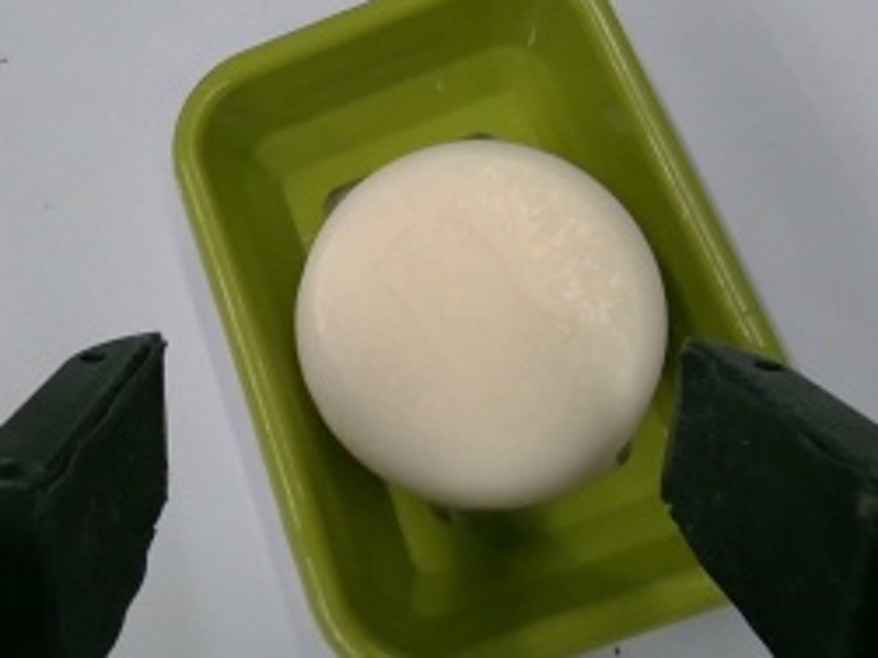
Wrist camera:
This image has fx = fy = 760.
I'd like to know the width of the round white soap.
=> 0.062 m
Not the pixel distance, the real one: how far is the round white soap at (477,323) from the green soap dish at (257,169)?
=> 0.069 m
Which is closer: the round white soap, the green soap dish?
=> the round white soap
